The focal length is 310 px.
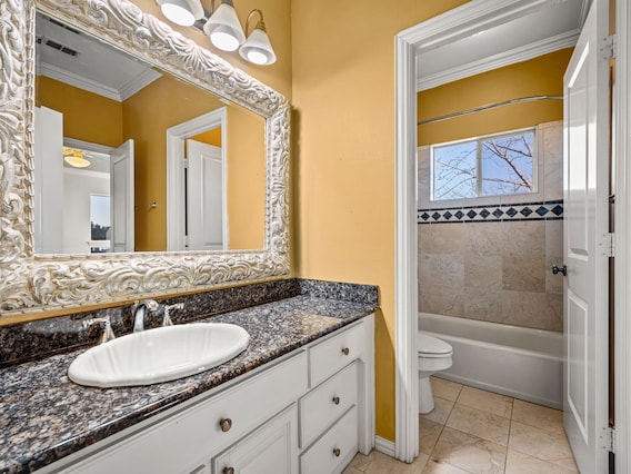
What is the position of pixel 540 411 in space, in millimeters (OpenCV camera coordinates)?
(1416, 1100, 2016)

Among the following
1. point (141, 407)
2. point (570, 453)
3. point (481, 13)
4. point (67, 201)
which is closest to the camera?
point (141, 407)

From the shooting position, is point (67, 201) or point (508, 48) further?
point (508, 48)

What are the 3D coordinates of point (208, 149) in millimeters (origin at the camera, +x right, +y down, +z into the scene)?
(-513, -415, 1437)

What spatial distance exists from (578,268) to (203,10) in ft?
6.79

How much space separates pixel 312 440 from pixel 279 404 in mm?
311

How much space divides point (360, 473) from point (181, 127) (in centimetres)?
176

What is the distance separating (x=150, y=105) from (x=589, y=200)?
1844 mm

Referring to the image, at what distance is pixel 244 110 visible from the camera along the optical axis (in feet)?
5.27

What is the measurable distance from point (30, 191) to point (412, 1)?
69.7 inches

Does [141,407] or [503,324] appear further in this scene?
[503,324]

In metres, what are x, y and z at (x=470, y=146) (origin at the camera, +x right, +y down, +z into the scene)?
(1.38, -0.81, 2.82)

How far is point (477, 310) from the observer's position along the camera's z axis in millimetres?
2694

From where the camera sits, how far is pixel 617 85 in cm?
117

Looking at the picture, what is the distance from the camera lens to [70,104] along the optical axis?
984mm

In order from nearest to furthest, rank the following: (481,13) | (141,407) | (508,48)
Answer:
(141,407), (481,13), (508,48)

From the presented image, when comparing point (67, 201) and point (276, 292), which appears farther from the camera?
point (276, 292)

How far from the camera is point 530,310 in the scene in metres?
2.46

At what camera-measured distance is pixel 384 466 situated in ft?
4.84

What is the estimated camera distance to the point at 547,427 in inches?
72.5

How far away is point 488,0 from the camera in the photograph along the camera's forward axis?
133cm

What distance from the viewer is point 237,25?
52.6 inches

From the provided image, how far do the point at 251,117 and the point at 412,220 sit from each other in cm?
101
